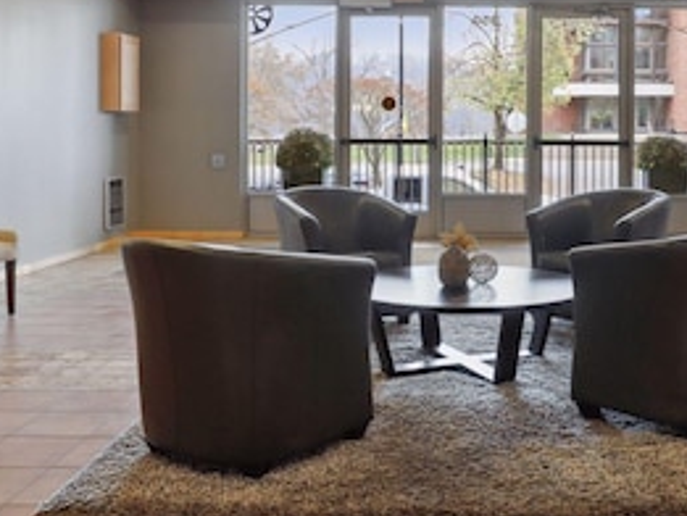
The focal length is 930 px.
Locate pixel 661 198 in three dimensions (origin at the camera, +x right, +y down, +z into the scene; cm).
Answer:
(176, -32, 498)

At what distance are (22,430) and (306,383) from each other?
4.11 feet

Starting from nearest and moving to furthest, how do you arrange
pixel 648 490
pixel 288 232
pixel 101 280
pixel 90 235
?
1. pixel 648 490
2. pixel 288 232
3. pixel 101 280
4. pixel 90 235

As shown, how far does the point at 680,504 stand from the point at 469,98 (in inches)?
264

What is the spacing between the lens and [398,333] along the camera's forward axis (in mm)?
5078

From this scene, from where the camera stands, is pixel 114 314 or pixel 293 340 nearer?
pixel 293 340

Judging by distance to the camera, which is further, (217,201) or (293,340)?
(217,201)

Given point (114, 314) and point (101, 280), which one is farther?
point (101, 280)

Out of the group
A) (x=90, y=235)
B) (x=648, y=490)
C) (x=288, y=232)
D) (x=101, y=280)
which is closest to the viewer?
(x=648, y=490)

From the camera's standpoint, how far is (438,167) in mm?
9159

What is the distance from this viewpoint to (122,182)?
9.22 meters

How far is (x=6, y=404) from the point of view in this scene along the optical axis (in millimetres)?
4050

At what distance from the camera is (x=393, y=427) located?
11.5 feet

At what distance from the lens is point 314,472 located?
309cm

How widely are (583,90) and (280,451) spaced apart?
678 centimetres

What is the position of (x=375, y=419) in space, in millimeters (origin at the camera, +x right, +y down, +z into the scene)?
(129, 600, 3595)

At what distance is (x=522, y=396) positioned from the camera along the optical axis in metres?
3.83

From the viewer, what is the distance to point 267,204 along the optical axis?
943cm

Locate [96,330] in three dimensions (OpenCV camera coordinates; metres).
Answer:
(-1.35, 0.38, 5.41)

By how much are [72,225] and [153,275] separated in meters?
5.44

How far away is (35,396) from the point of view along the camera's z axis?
13.6 feet

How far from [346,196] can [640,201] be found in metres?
1.72

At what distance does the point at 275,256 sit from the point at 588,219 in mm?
2860
